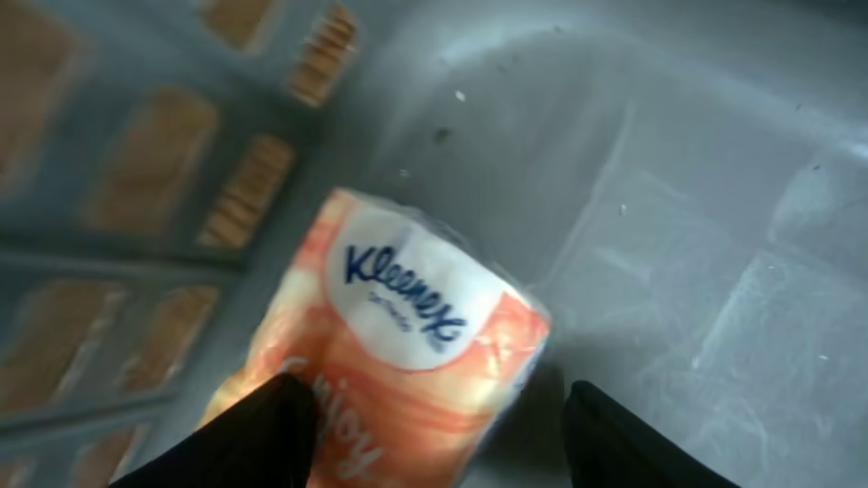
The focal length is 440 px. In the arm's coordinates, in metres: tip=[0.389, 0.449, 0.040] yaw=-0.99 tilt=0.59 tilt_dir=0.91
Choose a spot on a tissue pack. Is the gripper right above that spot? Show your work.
Tissue pack: at (406, 312)
Spot straight below the gripper: (431, 400)
Offset right in the image ≈ -0.001 m
Offset up in the image ≈ 0.020 m
Image right, in the arm's axes = (cos(yaw), sin(yaw)) = (cos(-0.99), sin(-0.99)) = (0.549, -0.836)
Image up, in the arm's axes = (-sin(yaw), cos(yaw)) = (0.836, 0.549)
Move = offset right × image right + offset up × image up = -0.001 × (0.549, -0.836) + 0.020 × (0.836, 0.549) = (0.016, 0.012) m
Target = tip + move = (0.389, 0.449) + (0.016, 0.012) = (0.405, 0.461) m
Length of the move = √(0.016² + 0.012²) = 0.02000 m
Lined up (within 0.02 m)? 0.02000 ≥ 0.02, so no
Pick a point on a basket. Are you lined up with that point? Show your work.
Basket: at (705, 204)
Spot straight below the gripper: (431, 400)
Offset right in the image ≈ 0.060 m
Offset up in the image ≈ 0.044 m
Image right, in the arm's axes = (cos(yaw), sin(yaw)) = (cos(-0.99), sin(-0.99)) = (0.549, -0.836)
Image up, in the arm's axes = (-sin(yaw), cos(yaw)) = (0.836, 0.549)
Move = offset right × image right + offset up × image up = 0.060 × (0.549, -0.836) + 0.044 × (0.836, 0.549) = (0.070, -0.026) m
Target = tip + move = (0.389, 0.449) + (0.070, -0.026) = (0.459, 0.423) m
Length of the move = √(0.070² + (-0.026)²) = 0.075 m
Lined up (within 0.02 m)? 0.075 ≥ 0.02, so no
